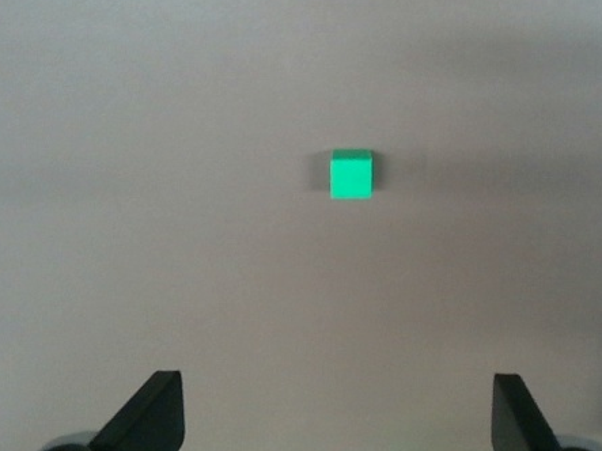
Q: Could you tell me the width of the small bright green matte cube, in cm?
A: approx. 3.5 cm
